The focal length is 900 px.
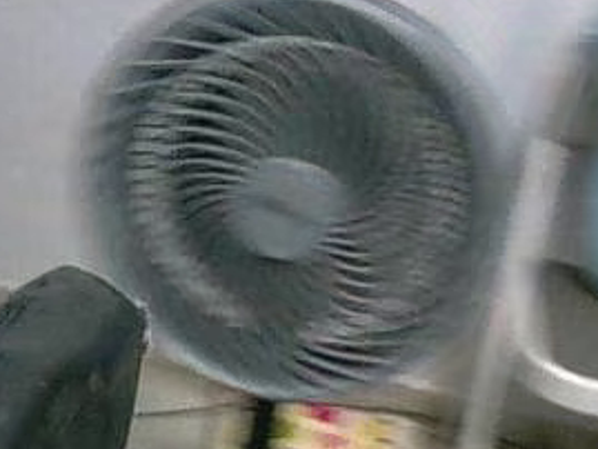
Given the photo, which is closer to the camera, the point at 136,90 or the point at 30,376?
the point at 30,376

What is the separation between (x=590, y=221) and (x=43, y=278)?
1.118 meters

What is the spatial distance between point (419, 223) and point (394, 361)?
8.8cm

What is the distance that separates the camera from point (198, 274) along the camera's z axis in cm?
58.1

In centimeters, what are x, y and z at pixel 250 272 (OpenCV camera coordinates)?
(-3.0, 3.1, 57.3)

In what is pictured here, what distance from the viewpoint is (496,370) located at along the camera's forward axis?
1074 mm

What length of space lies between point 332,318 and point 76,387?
499 mm

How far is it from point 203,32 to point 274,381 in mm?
219

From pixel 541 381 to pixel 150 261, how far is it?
1.765 feet

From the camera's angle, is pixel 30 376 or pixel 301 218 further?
pixel 301 218

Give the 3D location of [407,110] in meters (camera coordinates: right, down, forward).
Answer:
(0.065, -0.067, 0.540)

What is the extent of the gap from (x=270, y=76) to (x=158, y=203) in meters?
0.105

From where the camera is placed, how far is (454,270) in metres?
0.551

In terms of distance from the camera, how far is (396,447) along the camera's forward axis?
1.343m

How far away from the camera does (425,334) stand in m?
0.558

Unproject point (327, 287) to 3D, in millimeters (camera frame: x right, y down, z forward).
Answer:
(19, 40, 565)

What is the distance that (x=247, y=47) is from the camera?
541 mm

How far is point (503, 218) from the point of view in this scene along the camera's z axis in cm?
54.0

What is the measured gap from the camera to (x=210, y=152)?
1.827 feet

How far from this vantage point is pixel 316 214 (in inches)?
21.50
